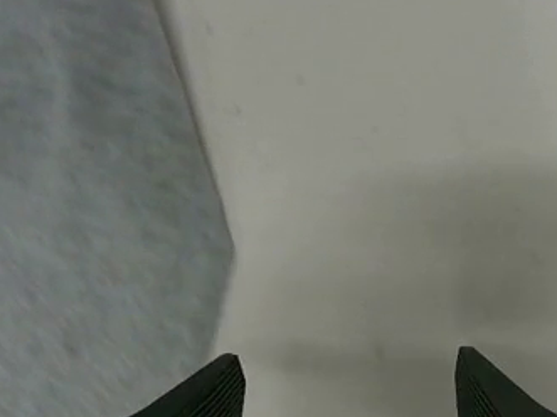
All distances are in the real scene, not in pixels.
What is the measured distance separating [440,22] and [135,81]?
0.272 feet

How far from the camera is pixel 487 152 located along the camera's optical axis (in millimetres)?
141

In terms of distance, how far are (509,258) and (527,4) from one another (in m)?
0.053

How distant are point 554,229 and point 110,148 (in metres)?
0.121

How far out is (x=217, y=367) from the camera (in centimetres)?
13.6

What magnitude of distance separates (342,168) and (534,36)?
0.052m

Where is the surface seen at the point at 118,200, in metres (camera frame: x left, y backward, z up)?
(0.044, -0.195, 0.002)

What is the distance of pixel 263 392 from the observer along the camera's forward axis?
181mm

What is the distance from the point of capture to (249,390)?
0.602 feet

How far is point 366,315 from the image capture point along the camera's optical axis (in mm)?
162

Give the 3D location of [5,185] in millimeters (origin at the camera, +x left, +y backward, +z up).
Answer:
(82, -216, 6)

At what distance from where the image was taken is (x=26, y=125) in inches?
8.13

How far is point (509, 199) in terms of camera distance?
0.140 m

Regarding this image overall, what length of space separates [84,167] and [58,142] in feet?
0.037

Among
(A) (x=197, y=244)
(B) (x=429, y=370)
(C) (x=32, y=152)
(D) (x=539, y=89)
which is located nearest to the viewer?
(D) (x=539, y=89)

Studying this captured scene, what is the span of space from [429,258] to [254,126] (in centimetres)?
5.4

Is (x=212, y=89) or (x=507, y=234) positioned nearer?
(x=507, y=234)

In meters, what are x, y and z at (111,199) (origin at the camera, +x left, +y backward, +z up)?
(0.046, -0.196, 0.002)

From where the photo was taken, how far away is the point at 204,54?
173mm

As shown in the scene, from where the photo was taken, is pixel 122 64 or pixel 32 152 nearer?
pixel 122 64

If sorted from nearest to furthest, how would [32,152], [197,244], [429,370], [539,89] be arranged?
[539,89], [429,370], [197,244], [32,152]

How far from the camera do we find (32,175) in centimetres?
20.9

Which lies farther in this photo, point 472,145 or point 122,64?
point 122,64
